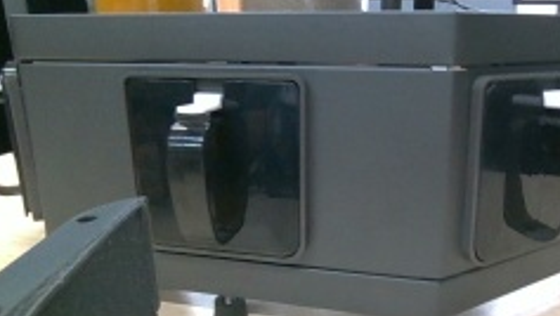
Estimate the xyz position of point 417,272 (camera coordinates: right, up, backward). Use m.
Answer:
(0.054, -0.045, -0.195)

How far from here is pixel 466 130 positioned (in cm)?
18.1

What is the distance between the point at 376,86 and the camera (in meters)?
0.186

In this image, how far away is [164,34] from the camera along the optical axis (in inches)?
8.52

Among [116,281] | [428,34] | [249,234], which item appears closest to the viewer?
[116,281]

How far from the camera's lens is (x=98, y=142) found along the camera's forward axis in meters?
0.242

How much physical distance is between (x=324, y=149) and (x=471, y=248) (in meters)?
0.069

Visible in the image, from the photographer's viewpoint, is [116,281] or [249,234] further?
[249,234]

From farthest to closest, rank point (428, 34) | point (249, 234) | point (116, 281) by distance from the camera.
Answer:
point (249, 234)
point (428, 34)
point (116, 281)

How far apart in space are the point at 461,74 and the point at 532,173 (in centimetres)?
5.6

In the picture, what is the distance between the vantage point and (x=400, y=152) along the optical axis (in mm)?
187

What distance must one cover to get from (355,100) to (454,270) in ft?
0.255

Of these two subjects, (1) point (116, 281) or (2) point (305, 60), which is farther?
(2) point (305, 60)

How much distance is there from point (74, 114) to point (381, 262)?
0.499 feet

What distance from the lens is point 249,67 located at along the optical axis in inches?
8.00

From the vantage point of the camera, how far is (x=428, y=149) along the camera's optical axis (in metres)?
0.182

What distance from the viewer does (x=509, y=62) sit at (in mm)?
186

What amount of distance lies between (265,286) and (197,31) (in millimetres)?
109

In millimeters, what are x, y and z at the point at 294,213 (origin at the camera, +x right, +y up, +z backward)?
(6, -23, -208)

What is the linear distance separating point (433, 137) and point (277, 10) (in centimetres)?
8.5

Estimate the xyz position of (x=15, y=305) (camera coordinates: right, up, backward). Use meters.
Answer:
(-0.031, -0.018, -0.065)

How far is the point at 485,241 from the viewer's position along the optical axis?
196mm

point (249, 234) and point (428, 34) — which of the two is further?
point (249, 234)
